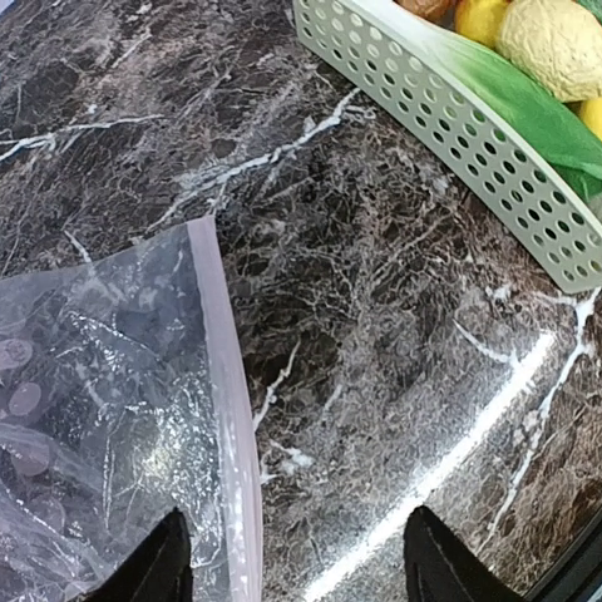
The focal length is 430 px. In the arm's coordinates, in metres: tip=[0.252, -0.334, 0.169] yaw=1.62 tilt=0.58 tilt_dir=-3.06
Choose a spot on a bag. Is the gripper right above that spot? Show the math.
Bag: pixel (38, 414)
Spot straight below the gripper: (303, 435)
Gap right in the image ≈ -0.181 m
Gap up in the image ≈ 0.007 m
Image right, in the arm's axes = (cos(yaw), sin(yaw)) = (cos(1.62), sin(1.62)) = (-0.049, 0.999)
Image up, in the arm's axes = (-sin(yaw), cos(yaw)) = (-0.999, -0.049)
Move = gap right × image right + gap up × image up = -0.181 × (-0.049, 0.999) + 0.007 × (-0.999, -0.049) = (0.002, -0.181) m
Target = tip + move = (0.252, -0.334) + (0.002, -0.181) = (0.254, -0.515) m
Length of the move = √(0.002² + (-0.181)²) = 0.181 m
Lined up (within 0.02 m)? 0.181 ≥ 0.02, so no
